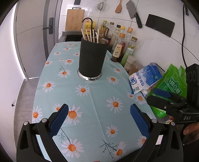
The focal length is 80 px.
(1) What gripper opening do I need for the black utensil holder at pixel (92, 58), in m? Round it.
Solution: Maybe 0.10 meters.
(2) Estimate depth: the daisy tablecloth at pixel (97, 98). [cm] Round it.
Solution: 28 centimeters, roughly.
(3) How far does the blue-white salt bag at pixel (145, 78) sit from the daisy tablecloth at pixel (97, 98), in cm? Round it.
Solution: ~24 centimeters
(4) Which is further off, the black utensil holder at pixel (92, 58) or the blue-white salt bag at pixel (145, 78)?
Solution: Looks like the blue-white salt bag.
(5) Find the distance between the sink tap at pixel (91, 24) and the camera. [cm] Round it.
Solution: I'd estimate 82 centimeters.
